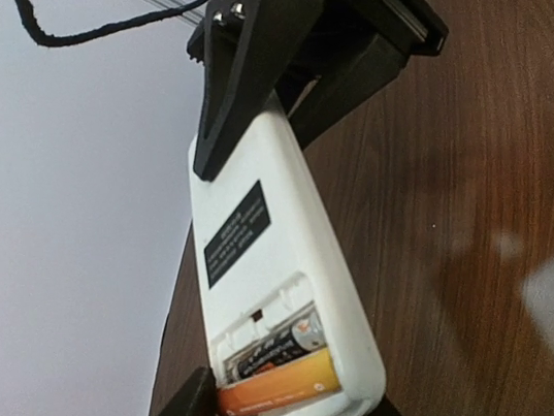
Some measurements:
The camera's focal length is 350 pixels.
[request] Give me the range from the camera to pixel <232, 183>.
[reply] 11.2cm
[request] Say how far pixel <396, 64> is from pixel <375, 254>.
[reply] 22.2cm
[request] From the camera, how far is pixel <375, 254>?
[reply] 30.8cm
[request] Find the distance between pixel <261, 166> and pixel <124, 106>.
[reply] 64.0cm
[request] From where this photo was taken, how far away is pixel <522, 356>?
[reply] 17.6cm
